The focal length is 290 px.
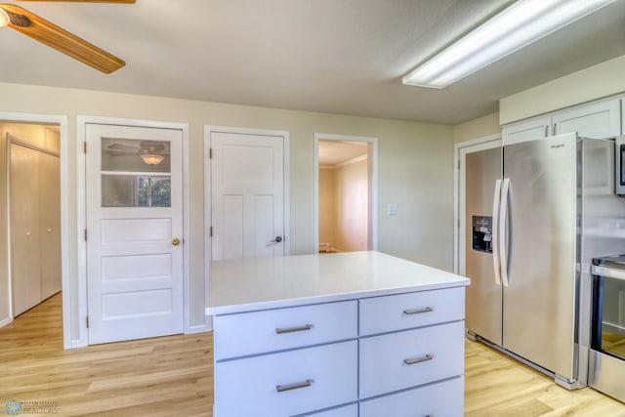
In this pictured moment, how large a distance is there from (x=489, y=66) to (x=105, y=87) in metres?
3.11

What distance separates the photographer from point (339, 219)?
7.14 m

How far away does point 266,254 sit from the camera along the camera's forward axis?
307 cm

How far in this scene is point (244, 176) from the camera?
3.00 metres

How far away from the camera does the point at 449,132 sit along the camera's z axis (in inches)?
149

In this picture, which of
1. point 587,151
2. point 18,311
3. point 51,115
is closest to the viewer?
point 587,151

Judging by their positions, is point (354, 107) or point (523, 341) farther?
point (354, 107)

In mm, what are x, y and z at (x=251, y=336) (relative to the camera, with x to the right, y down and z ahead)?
(-229, 479, 1081)

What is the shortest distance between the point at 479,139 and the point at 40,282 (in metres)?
5.73

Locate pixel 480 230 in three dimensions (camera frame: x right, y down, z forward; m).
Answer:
(1.48, 0.20, 2.53)

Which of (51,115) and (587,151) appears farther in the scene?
(51,115)

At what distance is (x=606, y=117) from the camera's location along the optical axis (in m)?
2.08

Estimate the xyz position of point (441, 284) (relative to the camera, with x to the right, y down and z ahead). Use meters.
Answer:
(0.60, 0.35, 1.33)

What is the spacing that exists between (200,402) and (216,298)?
3.90ft

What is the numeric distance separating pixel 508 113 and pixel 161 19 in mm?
2953

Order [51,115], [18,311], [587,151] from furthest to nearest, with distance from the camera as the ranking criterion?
[18,311] > [51,115] > [587,151]

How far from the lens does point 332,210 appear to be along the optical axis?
745cm

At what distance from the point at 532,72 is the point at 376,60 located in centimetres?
127

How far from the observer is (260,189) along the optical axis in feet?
9.99

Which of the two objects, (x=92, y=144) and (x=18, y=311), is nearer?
(x=92, y=144)

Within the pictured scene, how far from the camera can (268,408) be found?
3.59ft

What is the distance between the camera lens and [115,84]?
7.95 feet

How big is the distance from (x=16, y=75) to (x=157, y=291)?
2.07m
